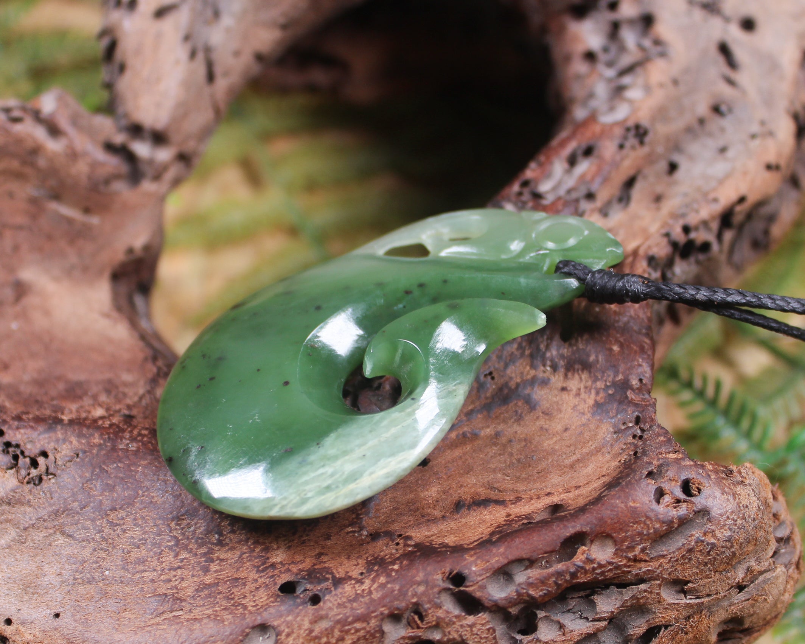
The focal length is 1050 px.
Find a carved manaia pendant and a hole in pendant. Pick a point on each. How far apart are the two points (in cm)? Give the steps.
Carved manaia pendant: at (344, 322), depth ≈ 11.3 cm
Hole in pendant: at (371, 392), depth ≈ 11.7 cm
Offset across the image ≈ 0.8 cm
Depth offset = 11.7 - 11.3 = 0.4 cm
Straight-line distance = √(offset across the image² + depth offset²) = √(0.8² + 0.4²) = 0.9 cm
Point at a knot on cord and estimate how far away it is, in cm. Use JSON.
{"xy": [606, 284], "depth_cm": 11.1}
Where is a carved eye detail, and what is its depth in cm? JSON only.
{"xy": [560, 232], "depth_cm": 11.8}
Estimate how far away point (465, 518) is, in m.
0.11
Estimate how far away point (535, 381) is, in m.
0.12
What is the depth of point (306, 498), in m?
0.10
